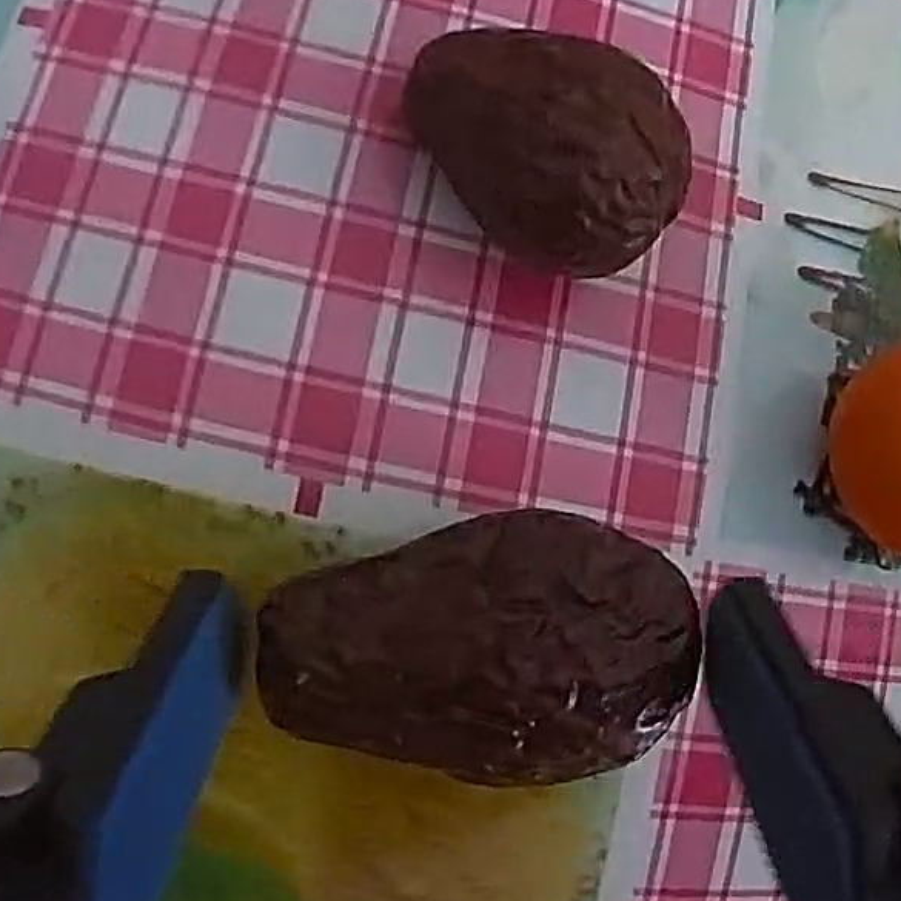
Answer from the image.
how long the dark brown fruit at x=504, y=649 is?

Around 5.5cm.

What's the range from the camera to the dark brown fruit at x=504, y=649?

Around 10.7cm.

